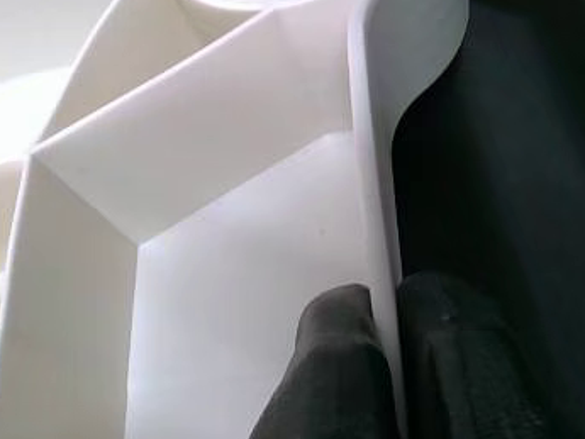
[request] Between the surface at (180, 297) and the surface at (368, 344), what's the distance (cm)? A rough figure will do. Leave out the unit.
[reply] 8
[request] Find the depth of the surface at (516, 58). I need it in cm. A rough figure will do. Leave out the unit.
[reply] 14
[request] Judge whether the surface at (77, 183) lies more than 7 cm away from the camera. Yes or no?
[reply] Yes
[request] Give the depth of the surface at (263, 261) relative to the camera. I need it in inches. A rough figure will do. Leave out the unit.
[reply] 6
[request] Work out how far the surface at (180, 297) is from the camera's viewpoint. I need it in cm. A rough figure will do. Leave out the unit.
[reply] 14
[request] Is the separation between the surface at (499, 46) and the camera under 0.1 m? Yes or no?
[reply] No
